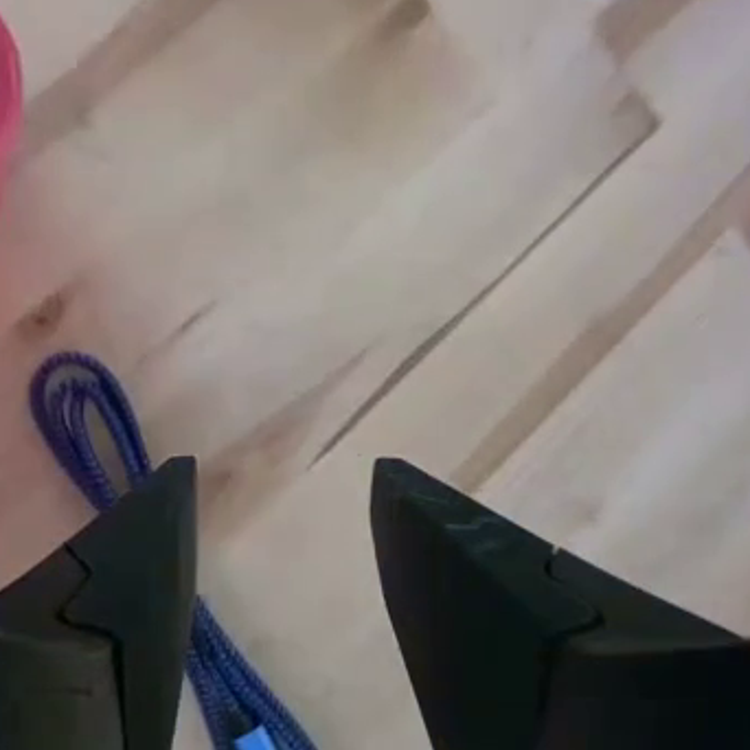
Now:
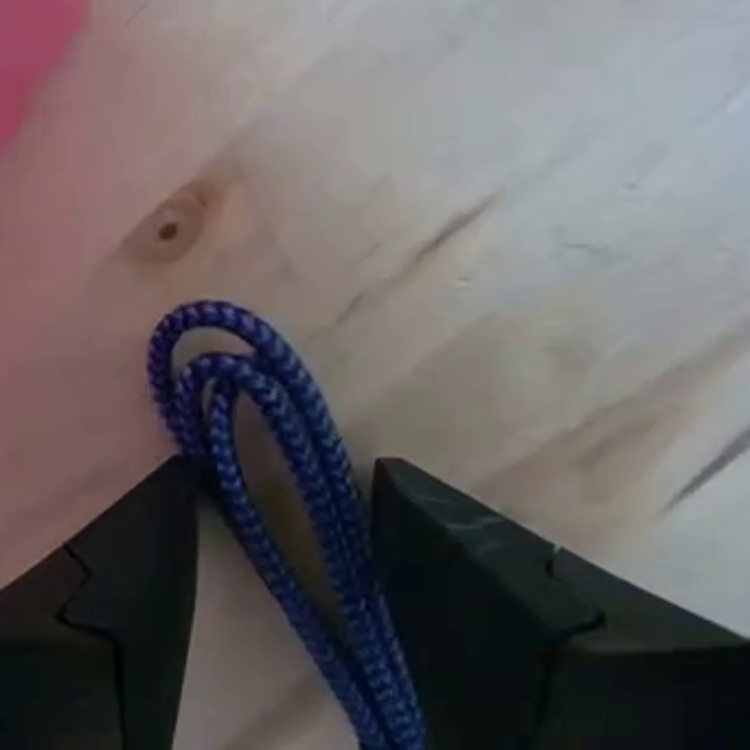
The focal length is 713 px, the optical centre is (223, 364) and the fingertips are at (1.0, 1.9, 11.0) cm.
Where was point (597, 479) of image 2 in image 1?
[272, 453]
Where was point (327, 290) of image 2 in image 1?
[126, 354]
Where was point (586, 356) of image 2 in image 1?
[257, 388]
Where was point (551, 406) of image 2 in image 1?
[243, 416]
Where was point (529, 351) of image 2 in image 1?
[231, 385]
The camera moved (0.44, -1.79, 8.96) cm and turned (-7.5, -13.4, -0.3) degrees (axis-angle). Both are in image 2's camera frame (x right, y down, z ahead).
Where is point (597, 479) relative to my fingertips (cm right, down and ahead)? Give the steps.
Match in image 1: (272, 453)
Lens distortion: small
Corrected for the turn = (272, 453) rotated by (7.5, 13.4, 0.3) degrees = (444, 361)
Parallax in x = 444 - 597 = -153 px
Pixels from centre = 444 - 223 = 221 px
Depth = (focal length * move right - pixels from centre * move ahead) / parallax = (713 * 0.44 - 221 * 8.96) / (-153) = (313.72 - 1980.16) / (-153) = -1666.44 / (-153) = 10.9 cm
Right of the camera = (x - centre x) * depth / focal length = (597 - 223) * 10.9 / 713 = 5.7 cm
Down from the camera = (y - centre y) * depth / focal length = (479 - 364) * 10.9 / 713 = 1.8 cm
Offset = (right, down, depth) - fingertips = (5.7, 1.8, 10.9) - (1.0, 1.9, 11.0) = (4.7, -0.1, -0.1) cm
Between the fingers? maybe
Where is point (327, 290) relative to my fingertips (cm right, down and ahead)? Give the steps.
Match in image 1: (126, 354)
Lens distortion: small
Corrected for the turn = (126, 354) rotated by (7.5, 13.4, 0.3) degrees = (294, 260)
Parallax in x = 294 - 327 = -33 px
Pixels from centre = 294 - 223 = 71 px
Depth = (focal length * move right - pixels from centre * move ahead) / parallax = (713 * 0.44 - 71 * 8.96) / (-33) = (313.72 - 636.16) / (-33) = -322.44 / (-33) = 9.8 cm
Right of the camera = (x - centre x) * depth / focal length = (327 - 223) * 9.8 / 713 = 1.4 cm
Down from the camera = (y - centre y) * depth / focal length = (290 - 364) * 9.8 / 713 = -1.0 cm
Offset = (right, down, depth) - fingertips = (1.4, -1.0, 9.8) - (1.0, 1.9, 11.0) = (0.4, -2.9, -1.2) cm
Between the fingers? no
